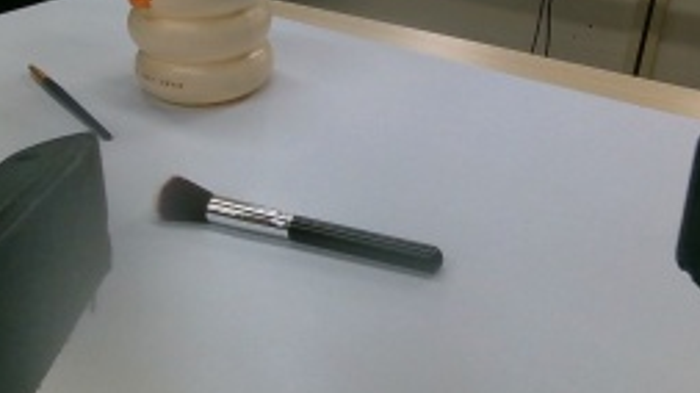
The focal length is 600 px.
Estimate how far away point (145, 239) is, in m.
0.30
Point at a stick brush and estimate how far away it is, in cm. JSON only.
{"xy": [67, 103], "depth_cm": 42.6}
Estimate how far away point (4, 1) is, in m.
1.01
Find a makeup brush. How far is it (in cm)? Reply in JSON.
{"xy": [300, 228], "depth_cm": 29.0}
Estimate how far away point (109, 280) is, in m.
0.27
